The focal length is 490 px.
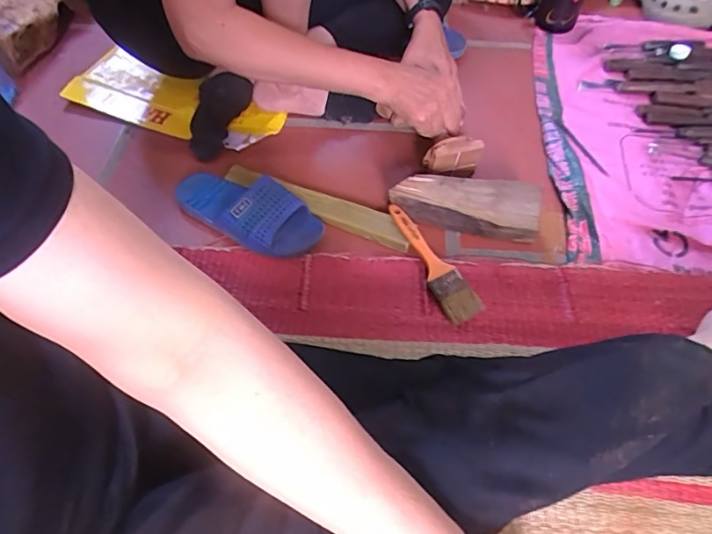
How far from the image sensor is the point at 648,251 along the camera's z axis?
25.77 inches

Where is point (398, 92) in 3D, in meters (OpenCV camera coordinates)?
(0.055, -0.223, 0.633)

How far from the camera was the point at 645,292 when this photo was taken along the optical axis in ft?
1.988

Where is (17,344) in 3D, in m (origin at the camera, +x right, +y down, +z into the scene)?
(-0.170, 0.039, 0.248)

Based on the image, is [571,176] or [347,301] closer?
[347,301]

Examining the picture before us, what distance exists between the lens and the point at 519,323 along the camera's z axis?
59.4 cm

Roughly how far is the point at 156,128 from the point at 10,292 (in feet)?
2.078

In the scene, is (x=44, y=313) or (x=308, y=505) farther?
(x=308, y=505)

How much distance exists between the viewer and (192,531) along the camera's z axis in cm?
32.4

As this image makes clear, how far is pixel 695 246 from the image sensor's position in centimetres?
64.3

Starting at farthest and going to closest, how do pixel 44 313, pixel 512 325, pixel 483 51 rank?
1. pixel 483 51
2. pixel 512 325
3. pixel 44 313

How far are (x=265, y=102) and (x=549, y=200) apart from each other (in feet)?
1.506

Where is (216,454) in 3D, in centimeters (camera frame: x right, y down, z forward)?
(-8.4, 11.3, 29.8)

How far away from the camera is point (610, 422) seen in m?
0.384

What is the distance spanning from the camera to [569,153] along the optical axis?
74.6 centimetres

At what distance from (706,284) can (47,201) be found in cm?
69.0

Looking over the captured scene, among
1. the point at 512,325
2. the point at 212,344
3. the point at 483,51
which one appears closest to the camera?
the point at 212,344

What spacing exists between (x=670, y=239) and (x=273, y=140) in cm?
58.3

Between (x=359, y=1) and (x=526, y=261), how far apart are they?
52.3cm

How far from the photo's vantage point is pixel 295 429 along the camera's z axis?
0.924 feet

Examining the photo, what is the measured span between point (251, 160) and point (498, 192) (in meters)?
0.366

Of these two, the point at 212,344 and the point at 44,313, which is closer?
the point at 44,313

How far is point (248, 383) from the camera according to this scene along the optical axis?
279 millimetres
